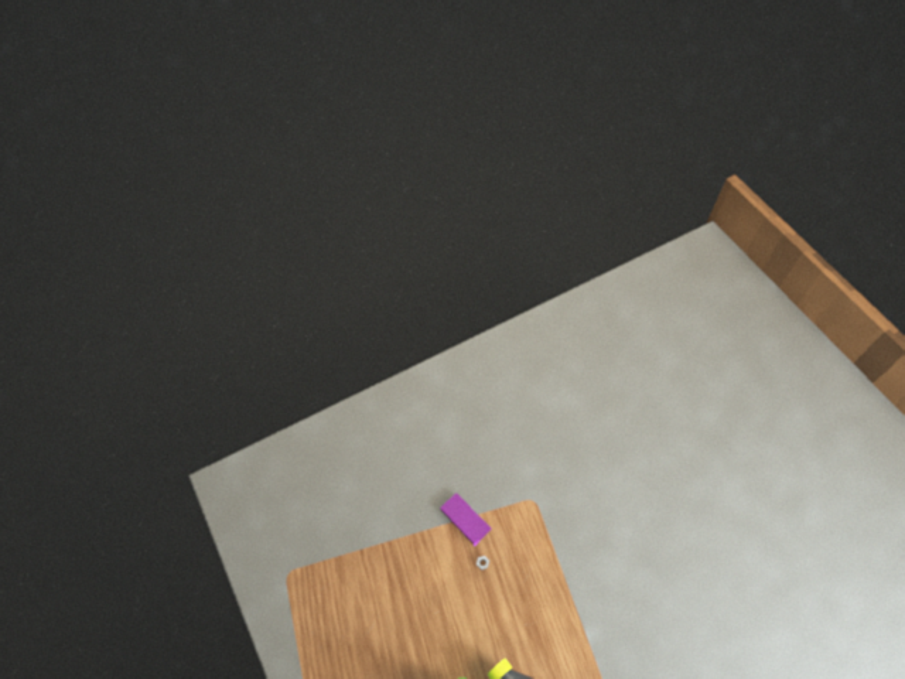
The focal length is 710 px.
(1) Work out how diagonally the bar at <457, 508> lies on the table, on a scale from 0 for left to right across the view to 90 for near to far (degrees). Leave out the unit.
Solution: 47
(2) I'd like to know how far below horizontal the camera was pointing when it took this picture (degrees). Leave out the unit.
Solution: 59
